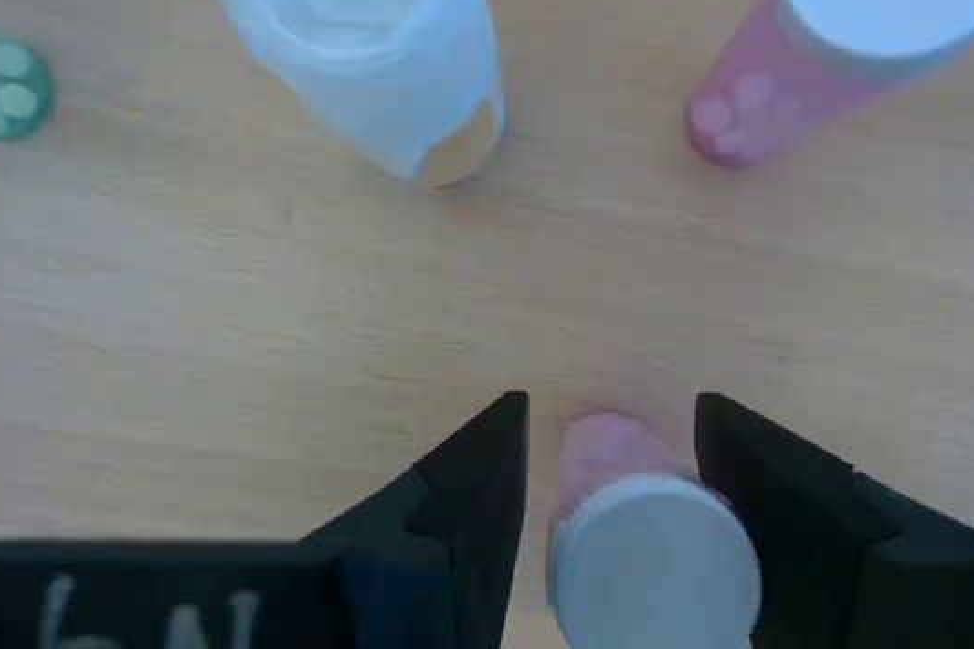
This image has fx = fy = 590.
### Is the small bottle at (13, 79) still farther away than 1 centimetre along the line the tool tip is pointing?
Yep

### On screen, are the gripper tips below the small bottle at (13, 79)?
Yep.

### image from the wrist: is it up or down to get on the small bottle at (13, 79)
Shift up, then it points at the small bottle at (13, 79).

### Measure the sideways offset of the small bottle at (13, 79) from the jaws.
Roughly 12.5 centimetres to the left.

